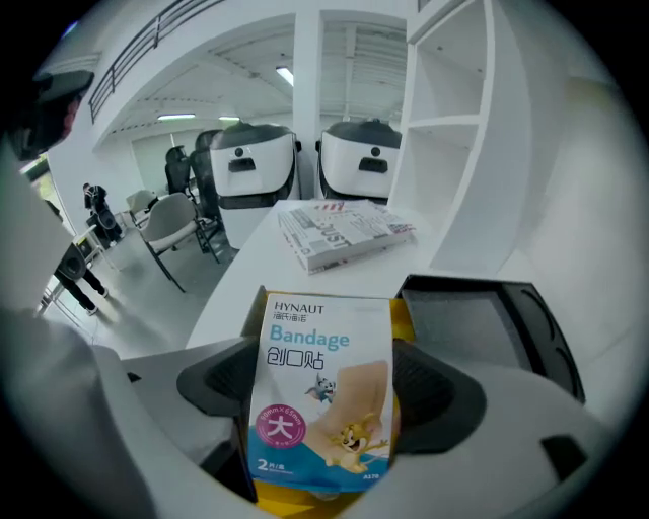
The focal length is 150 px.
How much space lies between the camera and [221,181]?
0.79 meters

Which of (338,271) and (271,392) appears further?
(338,271)

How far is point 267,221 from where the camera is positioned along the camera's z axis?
0.36 meters

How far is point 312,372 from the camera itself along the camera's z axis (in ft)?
0.24

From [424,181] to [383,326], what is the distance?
48.6 centimetres

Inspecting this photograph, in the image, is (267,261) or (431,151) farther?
(431,151)

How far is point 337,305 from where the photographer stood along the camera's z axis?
0.291ft

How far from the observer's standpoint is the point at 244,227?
1.00m

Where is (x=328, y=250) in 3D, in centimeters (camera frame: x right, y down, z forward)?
(0.4, -1.2, 21.8)

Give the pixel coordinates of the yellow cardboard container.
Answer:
(303, 499)

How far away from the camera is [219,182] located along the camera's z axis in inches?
31.31

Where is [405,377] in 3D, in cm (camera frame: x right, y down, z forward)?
(4.3, 6.4, 6.4)

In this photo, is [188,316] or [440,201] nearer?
[440,201]

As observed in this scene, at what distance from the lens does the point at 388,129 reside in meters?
0.66

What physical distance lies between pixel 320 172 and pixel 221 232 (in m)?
1.41

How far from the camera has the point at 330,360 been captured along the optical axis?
0.246ft

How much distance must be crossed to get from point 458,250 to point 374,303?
251mm

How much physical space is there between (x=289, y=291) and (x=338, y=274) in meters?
0.08
